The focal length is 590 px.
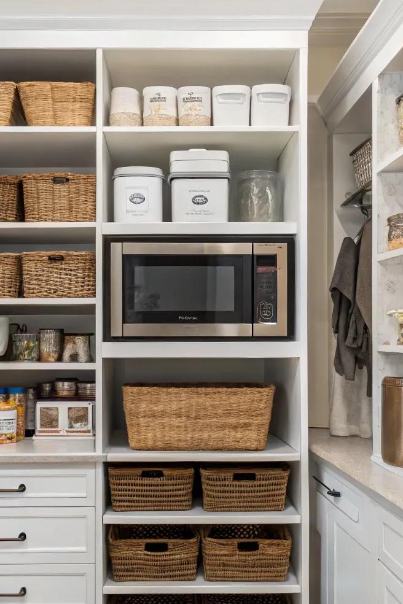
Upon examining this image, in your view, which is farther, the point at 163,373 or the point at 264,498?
the point at 163,373

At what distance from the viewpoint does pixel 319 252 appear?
2717 millimetres

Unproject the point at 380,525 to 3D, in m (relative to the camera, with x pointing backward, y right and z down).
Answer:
(-1.65, 0.50, 0.63)

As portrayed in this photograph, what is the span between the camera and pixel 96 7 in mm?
2123

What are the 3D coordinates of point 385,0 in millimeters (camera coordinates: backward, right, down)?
(-1889, 554, -907)

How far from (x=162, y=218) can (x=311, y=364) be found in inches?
37.6

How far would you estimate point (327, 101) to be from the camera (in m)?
2.60

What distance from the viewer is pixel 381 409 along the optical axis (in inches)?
78.7

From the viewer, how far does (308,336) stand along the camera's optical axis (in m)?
2.71

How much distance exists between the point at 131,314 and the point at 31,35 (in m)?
1.07

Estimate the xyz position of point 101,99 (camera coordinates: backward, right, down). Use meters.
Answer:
(-2.19, -0.37, -0.73)

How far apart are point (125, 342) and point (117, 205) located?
507 millimetres

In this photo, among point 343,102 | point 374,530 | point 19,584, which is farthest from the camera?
point 343,102

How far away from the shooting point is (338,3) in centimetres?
259

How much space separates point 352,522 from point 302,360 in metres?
0.57

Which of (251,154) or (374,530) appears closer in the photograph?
(374,530)

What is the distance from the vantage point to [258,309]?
2141 millimetres

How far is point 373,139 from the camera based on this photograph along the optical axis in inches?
82.9

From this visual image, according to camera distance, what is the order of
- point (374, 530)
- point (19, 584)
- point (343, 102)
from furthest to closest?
point (343, 102)
point (19, 584)
point (374, 530)

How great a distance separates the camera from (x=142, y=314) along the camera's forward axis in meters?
2.12

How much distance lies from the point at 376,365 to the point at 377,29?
1.10m

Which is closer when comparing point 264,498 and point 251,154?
point 264,498

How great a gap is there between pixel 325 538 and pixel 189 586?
1.72 feet
